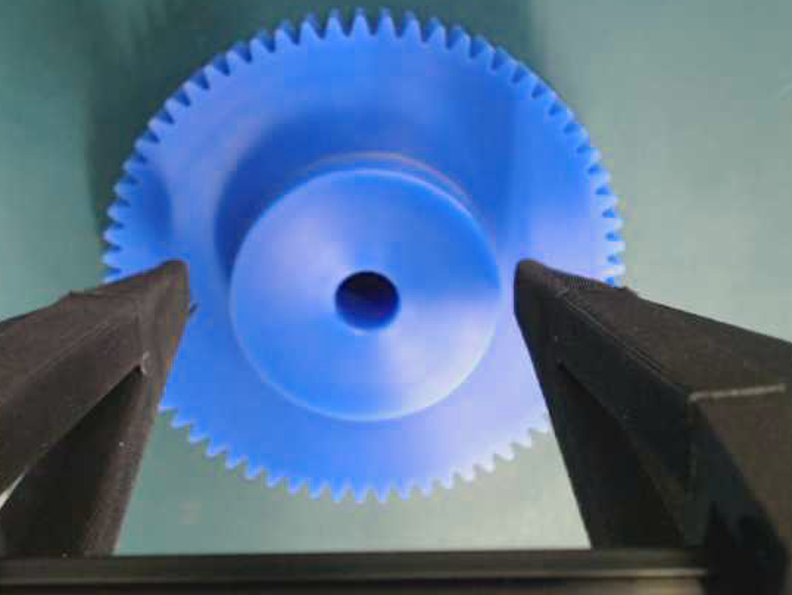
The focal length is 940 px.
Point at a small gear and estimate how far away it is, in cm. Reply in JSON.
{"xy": [351, 181], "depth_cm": 17.4}
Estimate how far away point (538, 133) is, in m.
0.18
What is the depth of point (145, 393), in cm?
14.2
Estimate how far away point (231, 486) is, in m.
0.22
